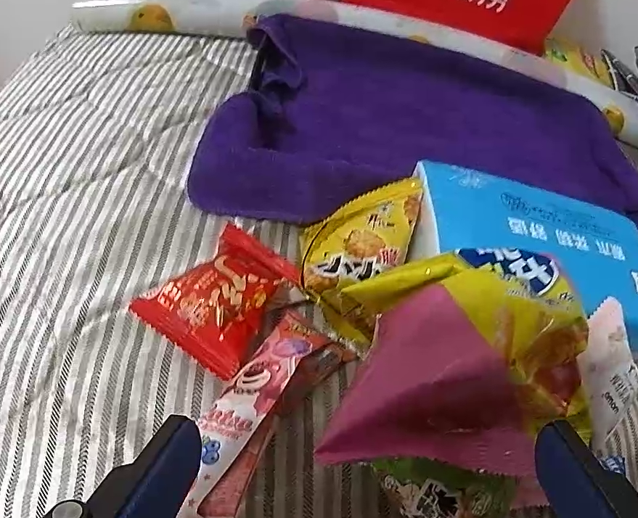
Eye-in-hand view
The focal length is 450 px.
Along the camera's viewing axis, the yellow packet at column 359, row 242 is 0.19 m out.
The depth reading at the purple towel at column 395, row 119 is 0.34 m.
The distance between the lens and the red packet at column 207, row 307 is 0.18 m.
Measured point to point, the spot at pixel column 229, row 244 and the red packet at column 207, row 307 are 0.04 m apart.
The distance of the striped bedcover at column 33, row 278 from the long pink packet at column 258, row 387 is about 0.14 m.
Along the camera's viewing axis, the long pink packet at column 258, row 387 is 0.16 m out.
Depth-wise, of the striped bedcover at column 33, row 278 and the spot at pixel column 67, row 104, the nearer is the striped bedcover at column 33, row 278.
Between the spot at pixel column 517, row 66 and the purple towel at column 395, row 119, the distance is 0.17 m.
